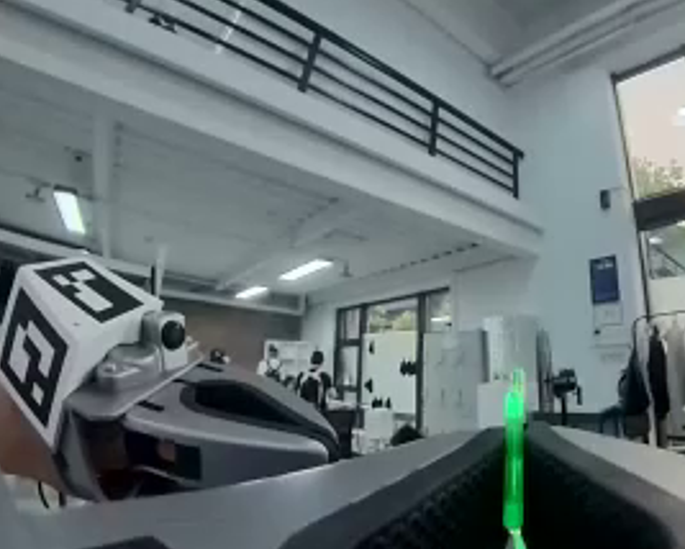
Checking: how far is the surface at (470, 283) from the surface at (550, 121)?

Measured in 3D, the distance from the surface at (470, 283) to the surface at (550, 121) is 7.4 ft.

Checking: how far is the surface at (165, 196) from the surface at (434, 409)?

Measured in 3D, the distance from the surface at (165, 196) to the surface at (434, 409) is 11.7 ft.

Checking: how far is the surface at (255, 44) from the surface at (486, 273)?

Measured in 3D, the distance from the surface at (255, 44) to the surface at (486, 273) is 11.0 ft.

How far off is the surface at (255, 44) from whoever took this picture?

The camera is separated from the surface at (255, 44) by 9.2 ft.

From where this photo was taken, how far away is the surface at (486, 273)?

From the lens, the surface at (486, 273) is about 14.5 ft away.

